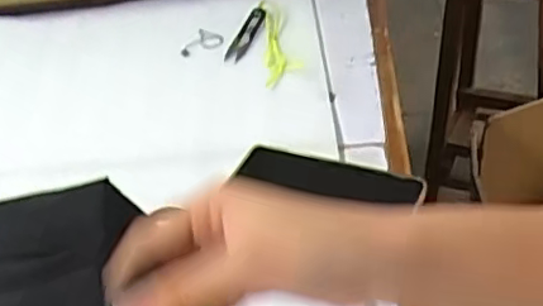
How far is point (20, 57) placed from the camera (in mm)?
853

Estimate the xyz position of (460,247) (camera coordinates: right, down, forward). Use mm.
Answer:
(88, 44, 335)

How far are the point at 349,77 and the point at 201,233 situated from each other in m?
0.459

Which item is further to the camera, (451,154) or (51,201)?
(451,154)

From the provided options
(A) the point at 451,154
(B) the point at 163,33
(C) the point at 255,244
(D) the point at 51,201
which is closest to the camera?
(C) the point at 255,244

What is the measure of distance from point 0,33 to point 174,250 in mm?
664

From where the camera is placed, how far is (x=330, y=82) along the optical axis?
0.753 meters

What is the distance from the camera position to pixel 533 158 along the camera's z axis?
101.6 cm

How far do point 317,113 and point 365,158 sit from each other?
80 mm

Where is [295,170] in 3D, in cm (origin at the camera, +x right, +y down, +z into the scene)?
(2.2, 1.6, 65.8)

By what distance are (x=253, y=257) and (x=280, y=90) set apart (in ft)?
1.563

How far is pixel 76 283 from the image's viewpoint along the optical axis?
18.63 inches

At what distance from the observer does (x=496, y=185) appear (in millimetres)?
1040

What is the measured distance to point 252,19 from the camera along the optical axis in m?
0.852

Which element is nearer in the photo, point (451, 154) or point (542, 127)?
point (542, 127)

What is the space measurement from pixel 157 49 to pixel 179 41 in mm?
28

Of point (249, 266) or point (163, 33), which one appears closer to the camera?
point (249, 266)

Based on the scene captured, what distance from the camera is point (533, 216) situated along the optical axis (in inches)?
13.81

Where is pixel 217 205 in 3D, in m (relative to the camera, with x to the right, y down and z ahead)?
(-0.025, 0.024, 0.334)

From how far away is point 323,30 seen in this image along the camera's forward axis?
822mm

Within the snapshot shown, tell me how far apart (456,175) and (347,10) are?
0.809 meters

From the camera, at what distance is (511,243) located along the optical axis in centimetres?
34.2

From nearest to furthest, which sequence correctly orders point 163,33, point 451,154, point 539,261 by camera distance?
point 539,261, point 163,33, point 451,154
